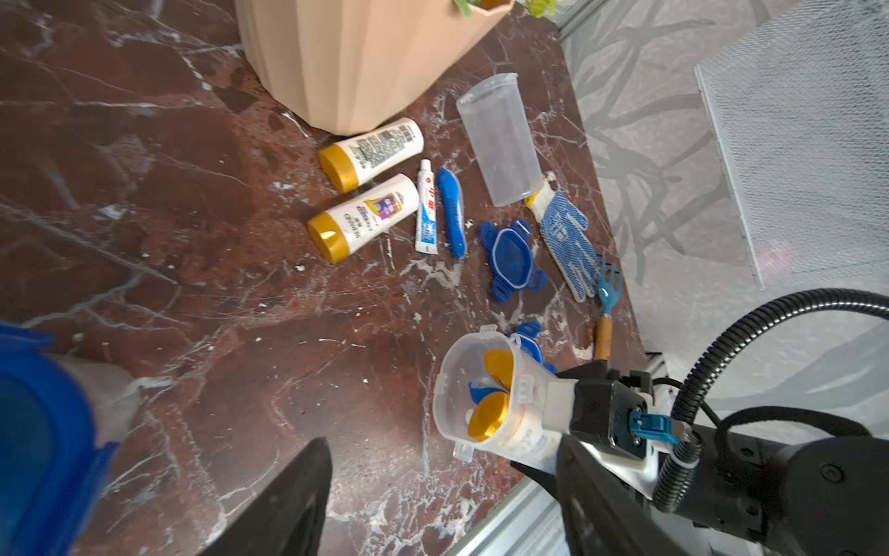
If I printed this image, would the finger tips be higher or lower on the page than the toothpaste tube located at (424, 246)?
In the image, the finger tips appear lower than the toothpaste tube located at (424, 246).

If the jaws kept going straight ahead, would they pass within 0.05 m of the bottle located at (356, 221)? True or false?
false

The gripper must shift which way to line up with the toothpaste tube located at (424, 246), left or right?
I'd say left.

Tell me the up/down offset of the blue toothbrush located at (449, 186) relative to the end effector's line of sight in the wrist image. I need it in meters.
The blue toothbrush located at (449, 186) is 0.008 m up.

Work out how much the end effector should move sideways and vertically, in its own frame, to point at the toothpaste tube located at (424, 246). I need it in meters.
The sideways and vertical offset from the gripper's axis to the toothpaste tube located at (424, 246) is 0.020 m left and 0.043 m down.

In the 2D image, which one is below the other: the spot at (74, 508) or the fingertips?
In the 2D image, the spot at (74, 508) is below the fingertips.

